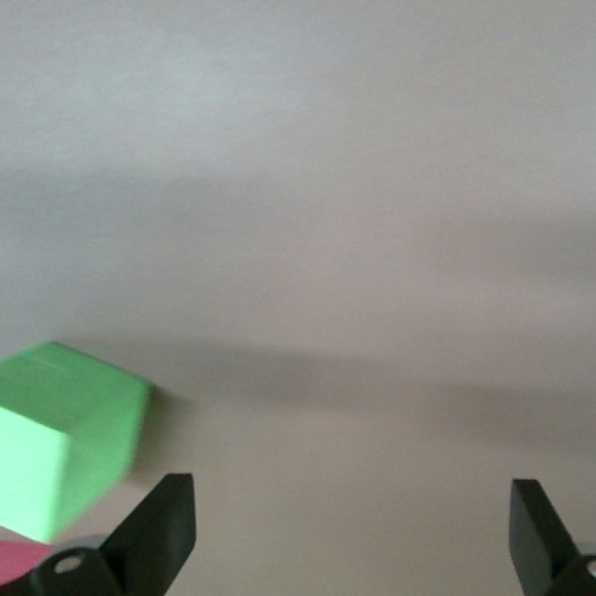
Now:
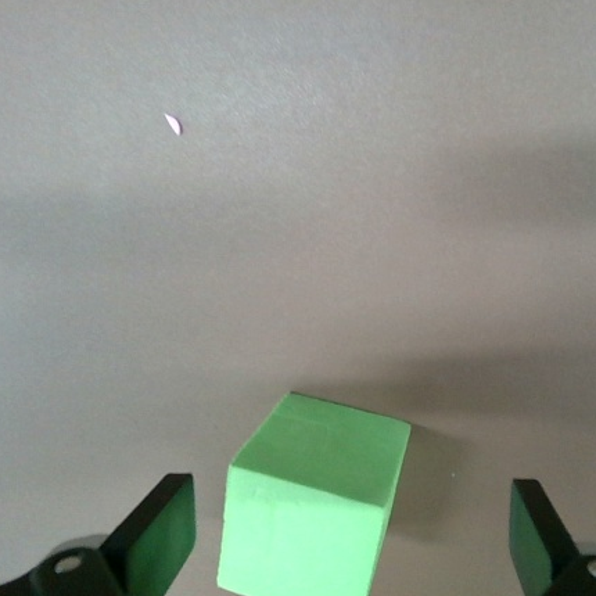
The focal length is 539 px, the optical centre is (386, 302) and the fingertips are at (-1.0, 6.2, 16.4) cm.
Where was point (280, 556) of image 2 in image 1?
out of view
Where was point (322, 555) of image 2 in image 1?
[16, 471]
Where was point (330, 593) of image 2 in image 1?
[19, 506]
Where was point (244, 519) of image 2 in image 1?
out of view
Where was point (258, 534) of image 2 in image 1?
out of view
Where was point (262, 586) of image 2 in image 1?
out of view
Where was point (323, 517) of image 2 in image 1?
[18, 438]
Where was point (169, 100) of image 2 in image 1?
out of view
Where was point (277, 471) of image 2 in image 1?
out of view
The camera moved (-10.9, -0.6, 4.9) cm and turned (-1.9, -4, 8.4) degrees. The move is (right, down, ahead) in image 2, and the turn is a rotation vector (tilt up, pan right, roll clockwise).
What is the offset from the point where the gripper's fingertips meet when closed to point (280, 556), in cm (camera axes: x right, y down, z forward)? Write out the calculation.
Match in image 1: out of view, so can't triangulate
Depth by eye ≈ 20.1 cm
Right of the camera = (x - centre x) · depth / focal length = (280 - 386) · 20.1 / 539 = -4.0 cm
Down from the camera = (y - centre y) · depth / focal length = (556 - 302) · 20.1 / 539 = 9.5 cm
Offset = (right, down, depth) - fingertips = (-4.0, 9.5, 20.1) - (-1.0, 6.2, 16.4) = (-3.0, 3.3, 3.7) cm
Between the fingers? no
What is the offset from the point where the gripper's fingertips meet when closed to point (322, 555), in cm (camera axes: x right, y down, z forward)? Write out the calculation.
Match in image 1: (16, 471)
Lens distortion: small
Without the rotation = (16, 471) rotated by (1.9, 4, -8.4) degrees = (98, 492)
Parallax in x = 98 - 322 = -224 px
Pixels from centre = 98 - 386 = -288 px
Depth = (focal length · move right - pixels from centre · move ahead) / parallax = (539 · (-10.9) - (-288) · 4.9) / (-224) = (-5875.1 - (-1411.2)) / (-224) = -4463.9 / (-224) = 19.9 cm
Right of the camera = (x - centre x) · depth / focal length = (322 - 386) · 19.9 / 539 = -2.4 cm
Down from the camera = (y - centre y) · depth / focal length = (555 - 302) · 19.9 / 539 = 9.3 cm
Offset = (right, down, depth) - fingertips = (-2.4, 9.3, 19.9) - (-1.0, 6.2, 16.4) = (-1.4, 3.1, 3.5) cm
Between the fingers? no
